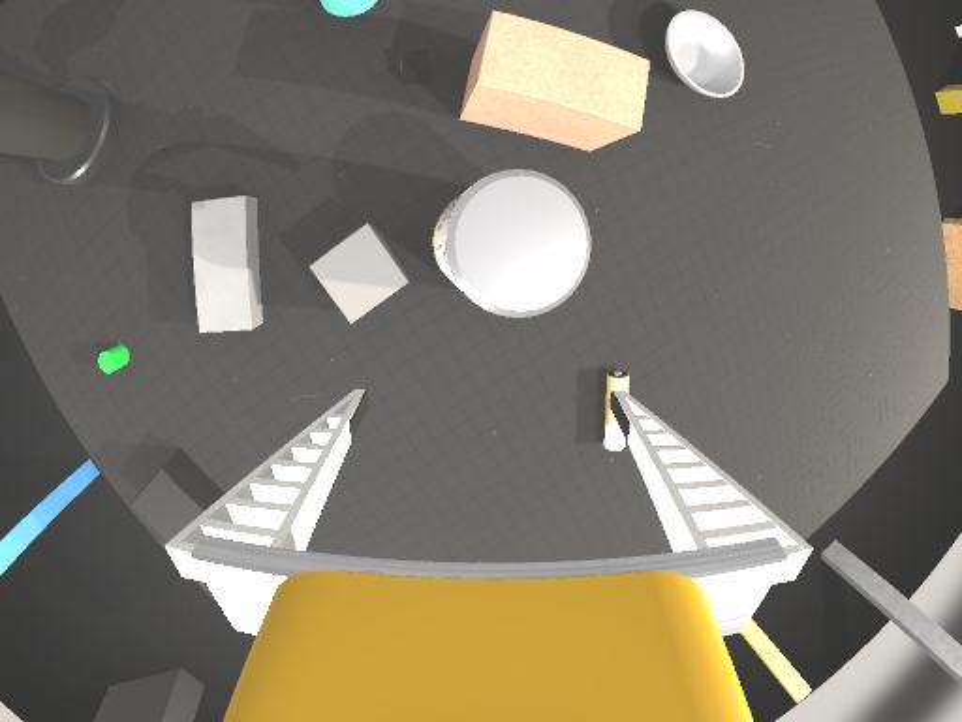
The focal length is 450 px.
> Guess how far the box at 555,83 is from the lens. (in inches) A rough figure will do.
About 8 inches
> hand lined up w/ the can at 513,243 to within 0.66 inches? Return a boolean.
False
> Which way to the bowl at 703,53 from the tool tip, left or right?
Right
